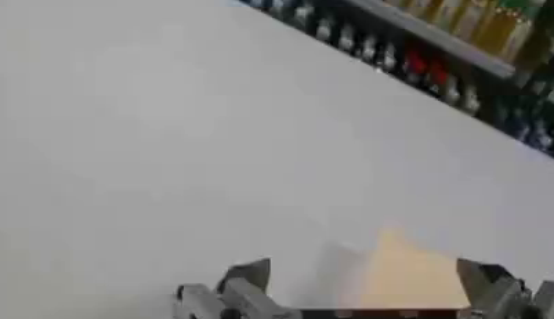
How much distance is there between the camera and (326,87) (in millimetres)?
493

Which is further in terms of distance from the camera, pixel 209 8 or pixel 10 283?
pixel 209 8

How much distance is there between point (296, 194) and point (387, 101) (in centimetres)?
24.0

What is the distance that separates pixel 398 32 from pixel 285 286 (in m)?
1.353

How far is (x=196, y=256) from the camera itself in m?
0.259

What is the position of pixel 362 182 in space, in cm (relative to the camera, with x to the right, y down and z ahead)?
(7.2, 1.9, 37.3)

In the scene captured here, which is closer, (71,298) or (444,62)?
(71,298)

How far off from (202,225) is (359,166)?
0.165 metres

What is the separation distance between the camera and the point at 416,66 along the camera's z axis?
1311mm

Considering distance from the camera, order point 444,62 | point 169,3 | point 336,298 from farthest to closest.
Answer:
point 444,62 → point 169,3 → point 336,298

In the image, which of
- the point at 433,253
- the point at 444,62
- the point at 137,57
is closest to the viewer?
the point at 433,253

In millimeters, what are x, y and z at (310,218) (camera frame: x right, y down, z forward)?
(24, 41, 315)

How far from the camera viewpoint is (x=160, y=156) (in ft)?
1.029

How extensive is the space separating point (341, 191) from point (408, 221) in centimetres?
5.8

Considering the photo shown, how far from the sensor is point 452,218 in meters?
0.377

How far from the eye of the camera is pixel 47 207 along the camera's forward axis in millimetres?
252

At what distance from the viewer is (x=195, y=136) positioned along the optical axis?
0.345 m

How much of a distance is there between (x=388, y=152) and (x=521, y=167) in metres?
0.207

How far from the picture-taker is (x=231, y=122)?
37.5 centimetres

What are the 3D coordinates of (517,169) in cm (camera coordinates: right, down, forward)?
(28.7, 1.2, 51.0)

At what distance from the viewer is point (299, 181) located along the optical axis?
0.345 metres

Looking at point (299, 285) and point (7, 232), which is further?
point (299, 285)

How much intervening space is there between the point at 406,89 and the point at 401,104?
5.8cm
